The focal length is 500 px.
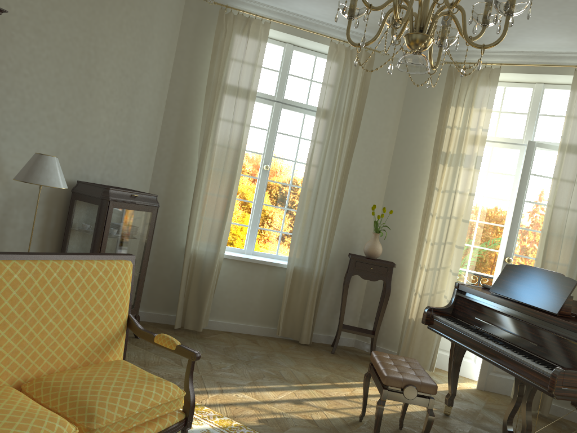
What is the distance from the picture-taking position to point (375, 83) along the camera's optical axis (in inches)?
231

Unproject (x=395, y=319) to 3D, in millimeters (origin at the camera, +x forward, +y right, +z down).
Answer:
(5830, 1246, 1206)

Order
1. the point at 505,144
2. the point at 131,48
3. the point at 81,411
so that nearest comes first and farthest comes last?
the point at 81,411 < the point at 131,48 < the point at 505,144

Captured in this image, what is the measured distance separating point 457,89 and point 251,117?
2282 mm

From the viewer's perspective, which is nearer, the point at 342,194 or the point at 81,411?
the point at 81,411

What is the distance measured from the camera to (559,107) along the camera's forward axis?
5.44m

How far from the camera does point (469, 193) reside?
211 inches

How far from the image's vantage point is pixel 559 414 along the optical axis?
493 centimetres

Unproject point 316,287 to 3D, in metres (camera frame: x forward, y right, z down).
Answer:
(5.65, 0.32, 0.80)

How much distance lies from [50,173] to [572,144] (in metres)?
4.72

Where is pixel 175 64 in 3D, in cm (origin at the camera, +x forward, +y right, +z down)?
(529, -120, -161)

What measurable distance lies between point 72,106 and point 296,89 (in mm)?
2597

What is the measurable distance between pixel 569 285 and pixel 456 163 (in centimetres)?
229

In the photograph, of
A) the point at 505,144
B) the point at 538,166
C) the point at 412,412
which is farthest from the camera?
the point at 505,144

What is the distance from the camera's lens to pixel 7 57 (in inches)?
151

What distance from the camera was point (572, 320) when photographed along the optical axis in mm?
3306

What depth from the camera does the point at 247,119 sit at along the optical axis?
5.36 metres

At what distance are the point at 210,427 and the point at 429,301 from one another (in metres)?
3.06

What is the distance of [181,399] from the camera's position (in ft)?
8.04

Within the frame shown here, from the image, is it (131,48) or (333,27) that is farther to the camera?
(333,27)

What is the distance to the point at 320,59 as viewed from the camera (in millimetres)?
6014

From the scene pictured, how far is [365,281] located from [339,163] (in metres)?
1.49

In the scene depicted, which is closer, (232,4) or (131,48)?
(131,48)
